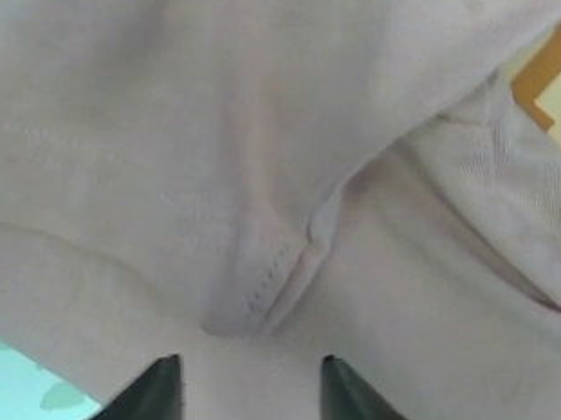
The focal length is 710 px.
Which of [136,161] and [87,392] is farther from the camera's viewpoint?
[87,392]

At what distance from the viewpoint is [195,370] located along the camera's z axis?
0.190m

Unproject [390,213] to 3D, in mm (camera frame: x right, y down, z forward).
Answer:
(26, 1, 172)

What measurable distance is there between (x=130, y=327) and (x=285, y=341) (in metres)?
0.042

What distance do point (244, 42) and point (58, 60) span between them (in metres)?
0.043

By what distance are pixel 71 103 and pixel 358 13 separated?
6.9cm

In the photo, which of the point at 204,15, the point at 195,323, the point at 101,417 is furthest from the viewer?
the point at 195,323

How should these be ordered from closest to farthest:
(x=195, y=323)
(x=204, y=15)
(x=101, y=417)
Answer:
(x=101, y=417) < (x=204, y=15) < (x=195, y=323)

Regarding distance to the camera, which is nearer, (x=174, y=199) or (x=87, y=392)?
(x=174, y=199)

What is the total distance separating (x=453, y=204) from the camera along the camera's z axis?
0.171 metres

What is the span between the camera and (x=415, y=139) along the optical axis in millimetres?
166

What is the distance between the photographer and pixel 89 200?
0.577 feet

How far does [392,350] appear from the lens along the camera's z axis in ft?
0.605

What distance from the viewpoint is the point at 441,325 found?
0.595ft

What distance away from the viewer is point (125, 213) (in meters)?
0.176

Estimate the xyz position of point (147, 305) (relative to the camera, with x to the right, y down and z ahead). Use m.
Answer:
(-0.035, 0.025, 0.184)

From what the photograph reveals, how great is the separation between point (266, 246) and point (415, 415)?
0.064 m

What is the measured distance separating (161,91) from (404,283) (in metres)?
0.075

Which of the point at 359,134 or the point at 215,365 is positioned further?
the point at 215,365

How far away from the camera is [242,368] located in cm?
18.9

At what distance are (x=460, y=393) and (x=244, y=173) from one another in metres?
0.083

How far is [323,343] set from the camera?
185 millimetres

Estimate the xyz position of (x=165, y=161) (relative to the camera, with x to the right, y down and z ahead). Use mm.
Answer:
(-28, -11, 171)
